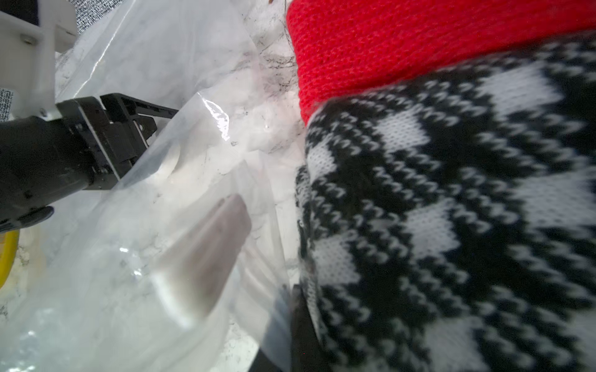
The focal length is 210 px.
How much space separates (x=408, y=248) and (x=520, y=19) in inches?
4.87

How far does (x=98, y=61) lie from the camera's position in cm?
35.4

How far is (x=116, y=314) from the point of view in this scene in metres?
0.242

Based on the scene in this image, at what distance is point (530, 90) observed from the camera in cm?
7.3

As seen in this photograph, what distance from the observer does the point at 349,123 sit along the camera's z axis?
0.094 m

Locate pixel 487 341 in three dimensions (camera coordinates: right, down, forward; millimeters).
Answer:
(62, 47, 66)

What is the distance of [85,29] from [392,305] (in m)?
0.606

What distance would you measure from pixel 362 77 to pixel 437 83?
5.3cm

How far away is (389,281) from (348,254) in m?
0.016

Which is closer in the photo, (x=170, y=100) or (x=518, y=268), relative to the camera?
(x=518, y=268)

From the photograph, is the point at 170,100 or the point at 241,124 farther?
the point at 170,100

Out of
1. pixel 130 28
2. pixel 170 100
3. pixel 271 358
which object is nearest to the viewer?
pixel 271 358

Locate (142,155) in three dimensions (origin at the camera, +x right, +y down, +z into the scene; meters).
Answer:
(-0.117, -0.021, 0.163)

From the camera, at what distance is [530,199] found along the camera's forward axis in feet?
0.217

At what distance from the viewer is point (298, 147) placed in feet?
0.595

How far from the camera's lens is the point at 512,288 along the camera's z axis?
0.214 ft

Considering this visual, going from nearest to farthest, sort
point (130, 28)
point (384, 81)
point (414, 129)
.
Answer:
point (414, 129) → point (384, 81) → point (130, 28)

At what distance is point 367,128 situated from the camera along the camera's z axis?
9.1 centimetres

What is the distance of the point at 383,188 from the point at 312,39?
4.81 inches

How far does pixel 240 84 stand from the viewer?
21.9cm

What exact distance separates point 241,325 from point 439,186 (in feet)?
0.588

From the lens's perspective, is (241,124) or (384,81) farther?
(241,124)

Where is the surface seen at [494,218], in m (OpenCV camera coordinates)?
(0.067, 0.011, 0.069)
